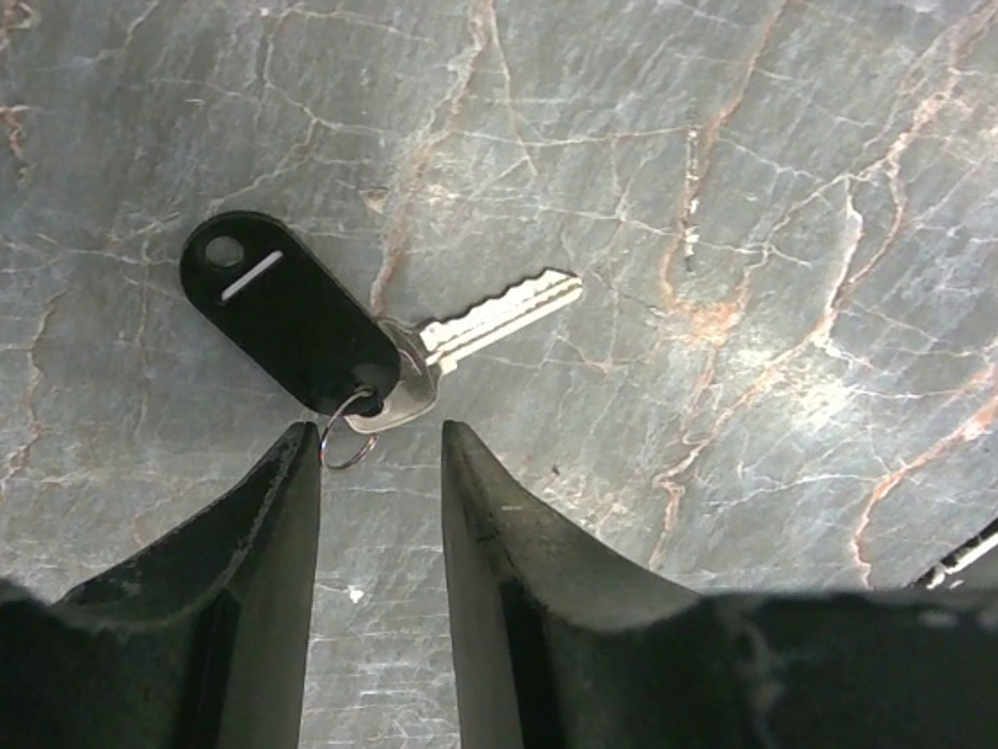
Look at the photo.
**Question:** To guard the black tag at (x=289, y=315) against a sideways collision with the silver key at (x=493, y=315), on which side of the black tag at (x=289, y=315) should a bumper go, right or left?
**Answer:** right

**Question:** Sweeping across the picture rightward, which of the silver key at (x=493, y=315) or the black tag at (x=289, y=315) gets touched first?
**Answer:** the black tag

